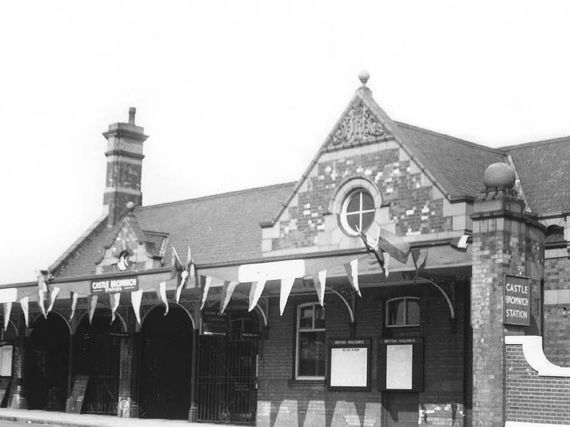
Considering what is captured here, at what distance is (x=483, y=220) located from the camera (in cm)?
2060

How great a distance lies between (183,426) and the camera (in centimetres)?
2519

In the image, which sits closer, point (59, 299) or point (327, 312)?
point (327, 312)

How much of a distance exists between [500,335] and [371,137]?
21.5 ft

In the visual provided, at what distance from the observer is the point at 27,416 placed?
91.6 ft

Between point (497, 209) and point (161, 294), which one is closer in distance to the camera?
point (497, 209)

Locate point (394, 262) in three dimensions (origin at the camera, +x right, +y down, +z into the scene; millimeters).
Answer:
(2203, 983, 21727)

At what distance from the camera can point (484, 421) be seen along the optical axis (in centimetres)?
1980

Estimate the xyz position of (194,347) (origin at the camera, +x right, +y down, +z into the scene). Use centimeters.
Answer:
(-237, 349, 2830)

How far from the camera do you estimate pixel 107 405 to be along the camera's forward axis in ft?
104

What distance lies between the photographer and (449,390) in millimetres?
22447

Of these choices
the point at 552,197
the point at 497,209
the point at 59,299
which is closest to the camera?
the point at 497,209

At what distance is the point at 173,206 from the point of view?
35621 millimetres

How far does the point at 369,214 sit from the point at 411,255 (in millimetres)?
3482

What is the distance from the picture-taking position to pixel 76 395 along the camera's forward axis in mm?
31745

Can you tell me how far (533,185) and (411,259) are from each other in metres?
5.04

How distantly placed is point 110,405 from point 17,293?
4203 mm

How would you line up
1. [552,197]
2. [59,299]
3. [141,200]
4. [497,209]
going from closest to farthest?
1. [497,209]
2. [552,197]
3. [59,299]
4. [141,200]

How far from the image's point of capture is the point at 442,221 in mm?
22863

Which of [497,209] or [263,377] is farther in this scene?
[263,377]

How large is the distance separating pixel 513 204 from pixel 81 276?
43.3ft

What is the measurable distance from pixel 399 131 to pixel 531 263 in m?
4.55

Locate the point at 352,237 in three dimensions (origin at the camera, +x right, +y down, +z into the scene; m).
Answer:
(1.53, 0.54, 24.66)
